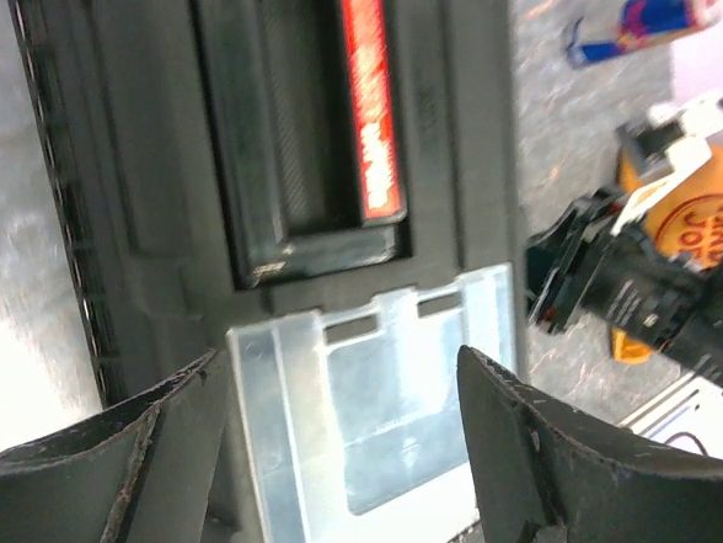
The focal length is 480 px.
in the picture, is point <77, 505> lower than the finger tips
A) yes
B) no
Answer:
A
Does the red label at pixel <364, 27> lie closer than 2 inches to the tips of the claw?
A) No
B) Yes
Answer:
A
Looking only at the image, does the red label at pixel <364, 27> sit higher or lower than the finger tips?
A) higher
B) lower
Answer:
A
